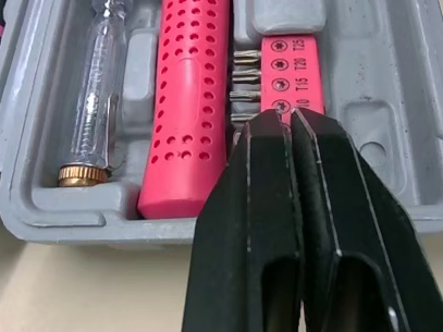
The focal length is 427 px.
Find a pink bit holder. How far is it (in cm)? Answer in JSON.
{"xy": [292, 74], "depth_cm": 12.2}
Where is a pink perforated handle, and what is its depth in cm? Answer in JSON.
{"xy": [190, 70], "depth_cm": 12.1}
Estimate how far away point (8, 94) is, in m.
0.118
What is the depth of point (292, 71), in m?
0.122
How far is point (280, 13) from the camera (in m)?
0.125
